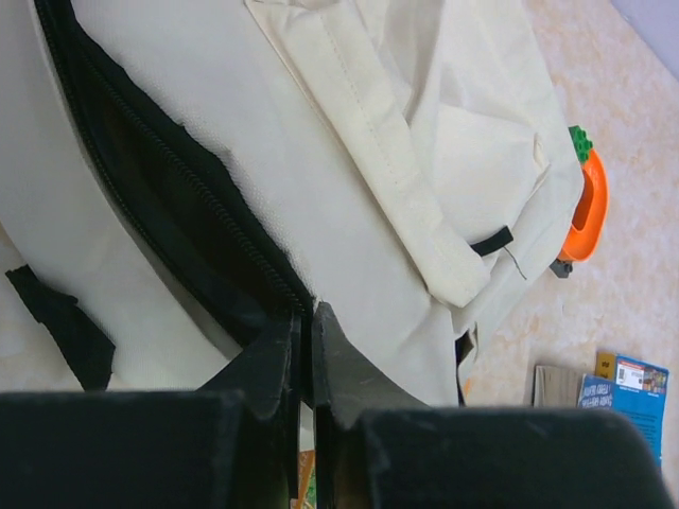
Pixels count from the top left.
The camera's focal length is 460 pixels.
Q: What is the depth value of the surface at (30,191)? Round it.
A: About 18 cm
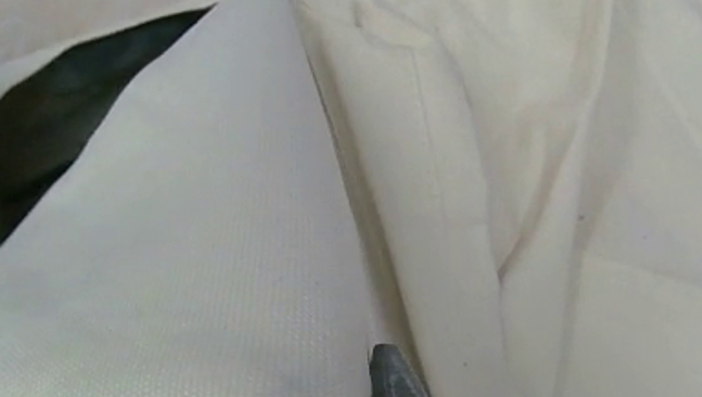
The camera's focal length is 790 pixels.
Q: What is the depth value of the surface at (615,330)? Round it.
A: About 32 cm
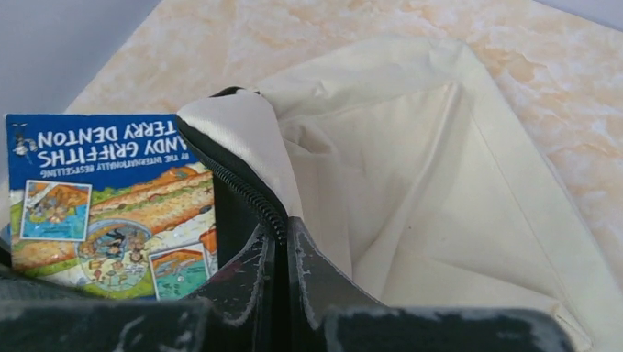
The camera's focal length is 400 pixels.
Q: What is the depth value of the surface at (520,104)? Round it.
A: About 40 cm
